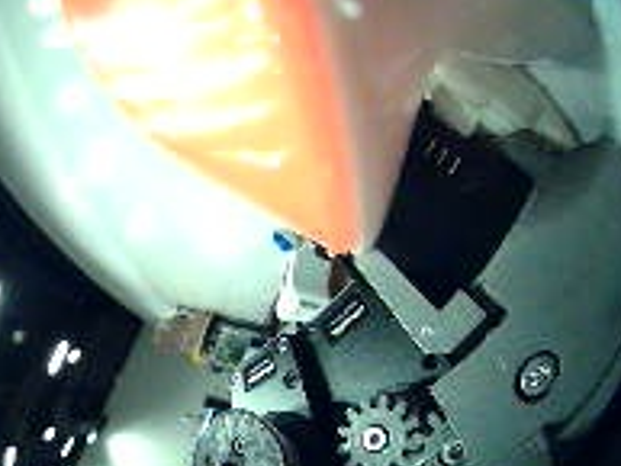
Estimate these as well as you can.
Q1. Say whether the surface at (x=230, y=294) is located less than 3.1 m from the camera that shot this.
A) No
B) Yes
A1. B

Q2. Say whether the surface at (x=168, y=384) is located less than 9 m from the camera that shot this.
A) No
B) Yes
A2. B

Q3. Say whether the surface at (x=181, y=364) is located less than 3 m from the camera that shot this.
A) No
B) Yes
A3. A

Q4. Say whether the surface at (x=201, y=207) is located less than 0.5 m from the camera that shot this.
A) Yes
B) No
A4. B

Q5. Say whether the surface at (x=194, y=303) is located less than 1 m from the camera that shot this.
A) Yes
B) No
A5. B

Q6. Say whether the surface at (x=98, y=380) is located less than 3 m from the camera that shot this.
A) Yes
B) No
A6. B

Q7. How far from the camera would you say the surface at (x=17, y=49) is?
A) 0.1 m
B) 0.3 m
C) 0.2 m
D) 0.6 m
A7. B

